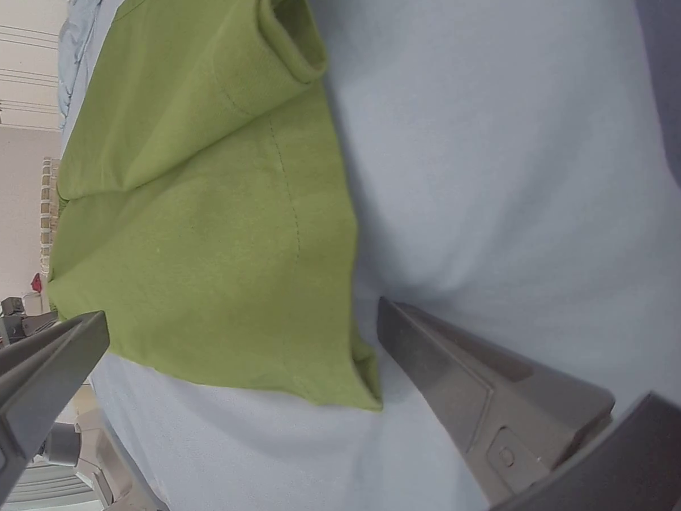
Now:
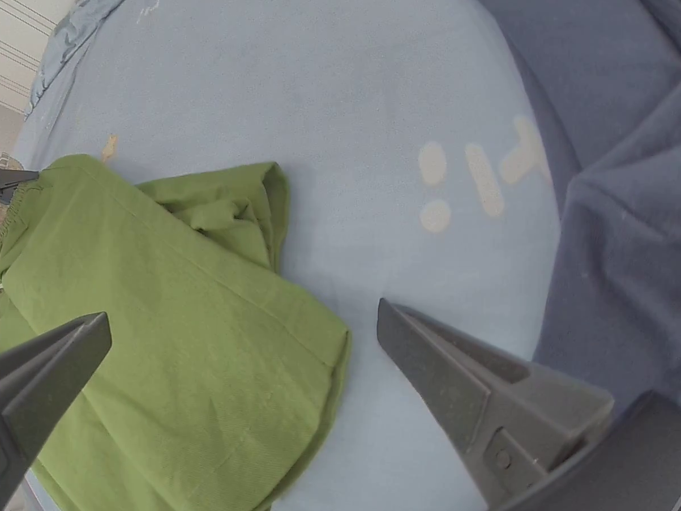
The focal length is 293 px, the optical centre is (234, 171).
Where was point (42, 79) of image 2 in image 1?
[64, 87]
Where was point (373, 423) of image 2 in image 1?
[479, 211]
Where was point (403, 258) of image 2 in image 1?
out of view
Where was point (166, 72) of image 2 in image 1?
hidden
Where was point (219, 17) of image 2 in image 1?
out of view
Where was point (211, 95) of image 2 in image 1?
out of view
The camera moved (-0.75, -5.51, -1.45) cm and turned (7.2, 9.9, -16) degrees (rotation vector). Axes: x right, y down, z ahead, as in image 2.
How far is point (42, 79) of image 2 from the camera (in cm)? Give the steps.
Same point in image 1: (64, 87)
Lens distortion: too large to triangulate
Depth ≈ 96.3 cm
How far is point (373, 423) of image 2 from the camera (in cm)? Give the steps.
Same point in image 1: (479, 211)
Lens distortion: too large to triangulate
Depth ≈ 7.3 cm
